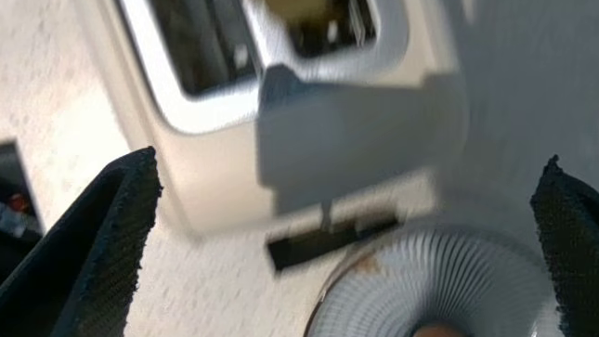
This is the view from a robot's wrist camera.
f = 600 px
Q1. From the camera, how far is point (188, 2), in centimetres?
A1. 21.0

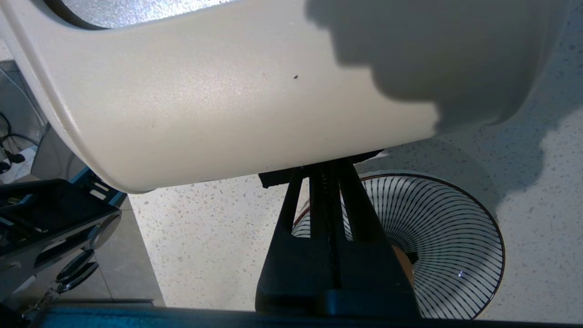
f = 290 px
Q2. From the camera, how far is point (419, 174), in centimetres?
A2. 21.7

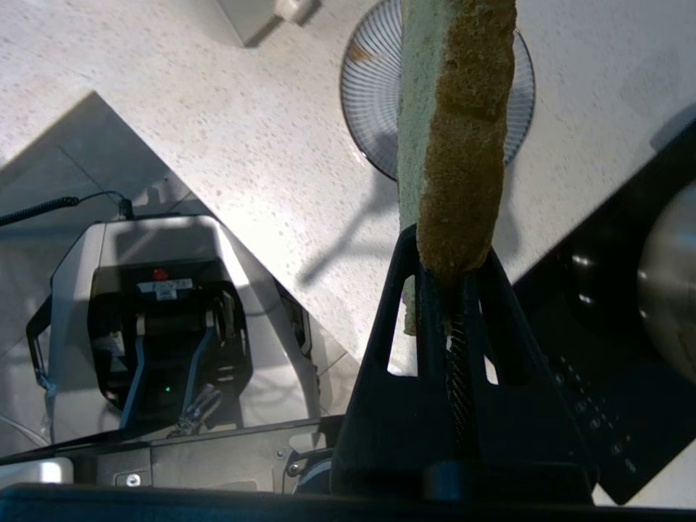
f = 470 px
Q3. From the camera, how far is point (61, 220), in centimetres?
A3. 130.5

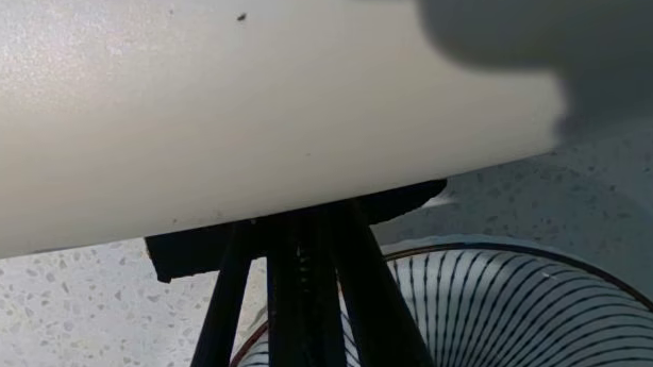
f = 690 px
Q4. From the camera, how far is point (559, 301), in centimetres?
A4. 25.1

